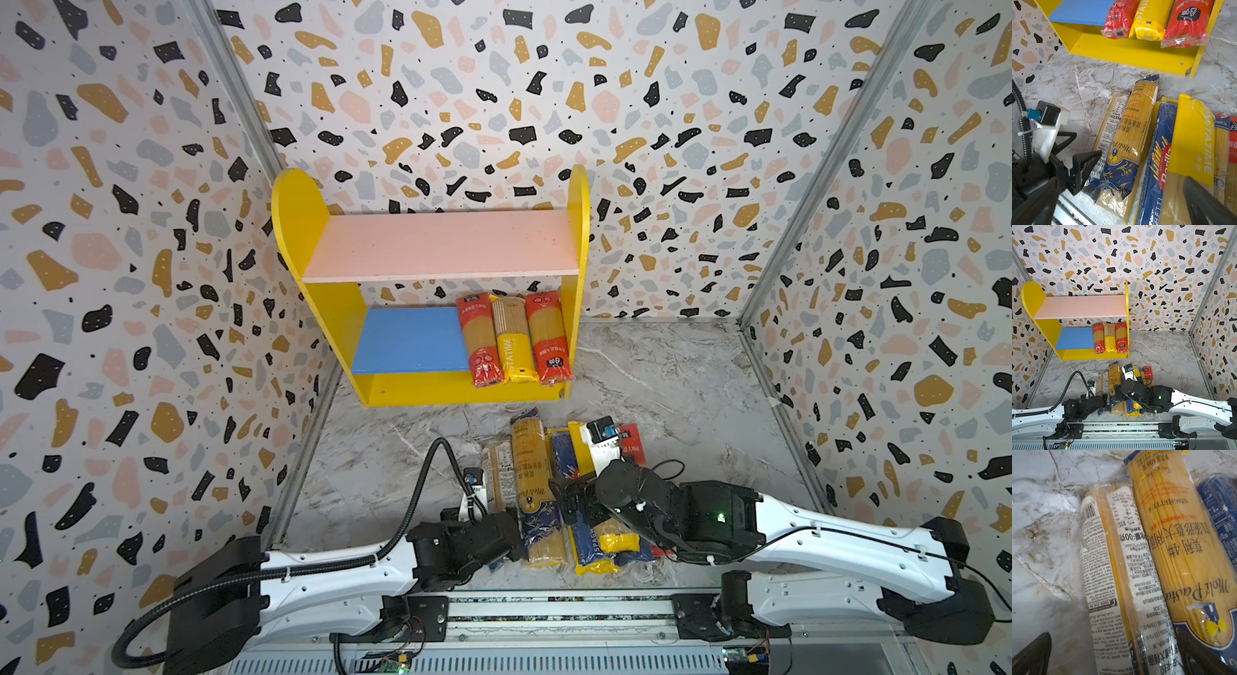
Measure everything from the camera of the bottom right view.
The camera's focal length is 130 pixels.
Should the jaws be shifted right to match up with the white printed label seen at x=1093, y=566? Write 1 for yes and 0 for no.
0
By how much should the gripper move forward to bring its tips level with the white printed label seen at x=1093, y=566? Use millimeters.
Roughly 55 mm
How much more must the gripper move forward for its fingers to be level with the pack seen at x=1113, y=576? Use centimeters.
Roughly 4.3 cm
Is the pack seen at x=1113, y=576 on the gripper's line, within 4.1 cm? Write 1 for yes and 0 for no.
1
